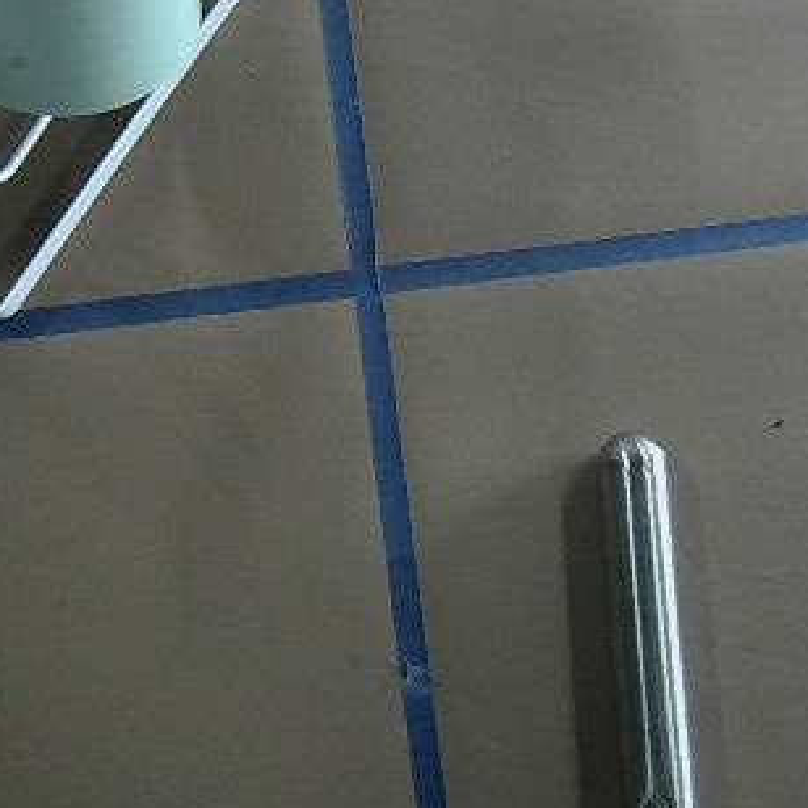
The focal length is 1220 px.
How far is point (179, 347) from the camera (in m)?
0.415
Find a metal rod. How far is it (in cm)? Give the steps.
Position in the image: (662, 783)
Endpoints: (619, 670), (687, 664)
Size in pixels = sqrt((687 - 619)**2 + (670 - 664)**2) = 68 px
True size ~ 2.2 cm
Distance from the camera = focal length * true size / size in pixels = 1220 * 2.2 / 68 = 39.5 cm
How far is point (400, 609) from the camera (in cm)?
41.0
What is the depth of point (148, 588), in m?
0.406
